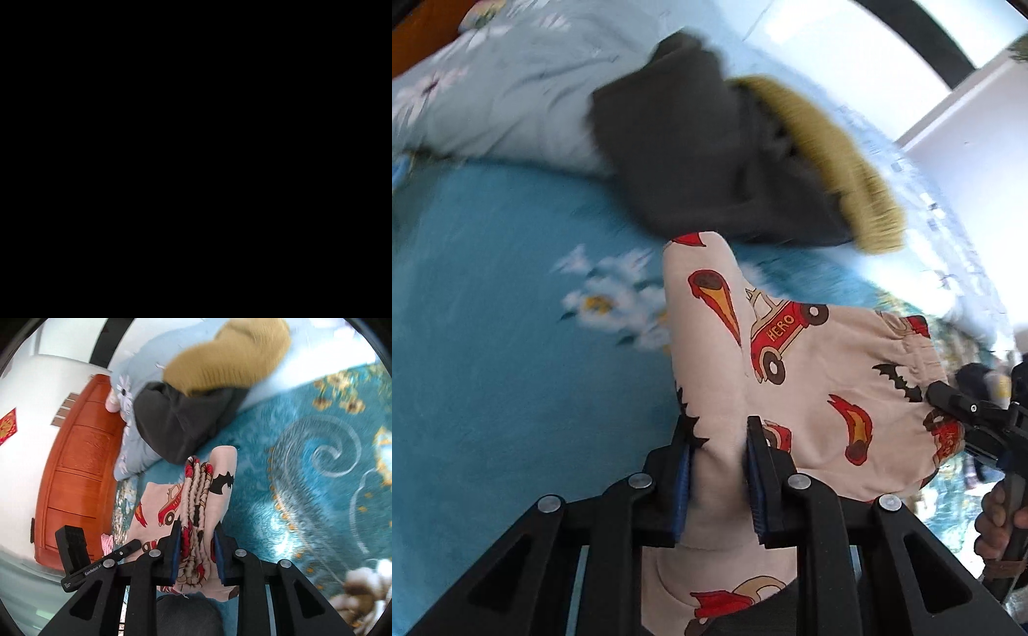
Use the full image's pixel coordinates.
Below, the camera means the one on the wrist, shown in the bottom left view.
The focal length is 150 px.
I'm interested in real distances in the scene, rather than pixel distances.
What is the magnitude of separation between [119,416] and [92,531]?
93.2 cm

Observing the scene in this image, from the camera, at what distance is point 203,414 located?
235 mm

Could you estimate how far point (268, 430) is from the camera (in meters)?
0.205

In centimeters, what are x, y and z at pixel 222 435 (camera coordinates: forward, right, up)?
(28.5, 5.3, 9.9)

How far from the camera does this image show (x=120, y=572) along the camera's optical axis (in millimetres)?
65

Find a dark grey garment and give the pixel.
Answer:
(176, 426)

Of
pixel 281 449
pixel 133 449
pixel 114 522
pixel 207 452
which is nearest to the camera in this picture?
pixel 281 449

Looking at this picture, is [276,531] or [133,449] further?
[133,449]

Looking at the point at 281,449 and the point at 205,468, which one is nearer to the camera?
the point at 205,468

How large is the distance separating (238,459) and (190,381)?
16.0 centimetres

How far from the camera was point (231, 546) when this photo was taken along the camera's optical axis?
0.088 m

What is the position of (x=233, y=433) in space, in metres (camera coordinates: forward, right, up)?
(0.262, 0.071, 0.097)

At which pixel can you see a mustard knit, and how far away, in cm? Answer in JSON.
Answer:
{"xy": [228, 359], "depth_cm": 18.5}

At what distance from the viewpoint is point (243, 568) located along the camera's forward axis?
6.8 centimetres

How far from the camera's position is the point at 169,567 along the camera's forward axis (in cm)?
7.2

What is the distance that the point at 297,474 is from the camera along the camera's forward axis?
0.160 m

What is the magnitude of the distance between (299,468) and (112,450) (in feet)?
3.789

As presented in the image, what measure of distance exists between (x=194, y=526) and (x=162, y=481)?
0.348 meters

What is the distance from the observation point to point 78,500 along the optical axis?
0.813 meters
